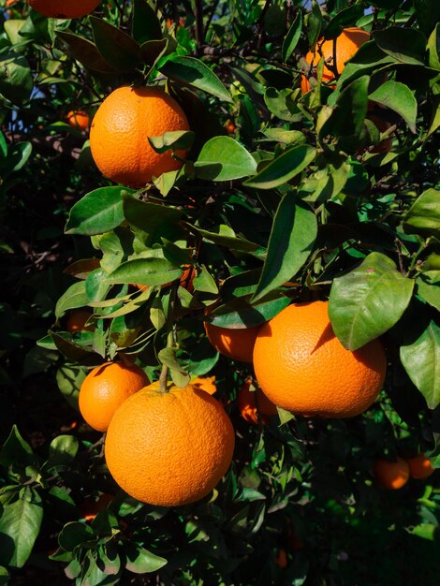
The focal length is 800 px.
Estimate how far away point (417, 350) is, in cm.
51.2
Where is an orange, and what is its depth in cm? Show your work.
Pixel: (315, 365)
Edges: (257, 335), (376, 396)
Size in pixels = sqrt((376 - 257)^2 + (396 - 335)^2) = 134 px
Physical size ≈ 8.8 cm
Depth = focal length * physical size / size in pixels = 800 * 8.8 / 134 = 52.5 cm
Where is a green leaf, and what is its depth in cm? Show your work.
Pixel: (287, 243)
Edges: (258, 299), (302, 202)
Size in pixels = sqrt((302 - 258)^2 + (299 - 202)^2) = 107 px
Physical size ≈ 6.2 cm
Depth = focal length * physical size / size in pixels = 800 * 6.2 / 107 = 46.4 cm
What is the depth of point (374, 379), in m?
0.531
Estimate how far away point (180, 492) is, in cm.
53.8
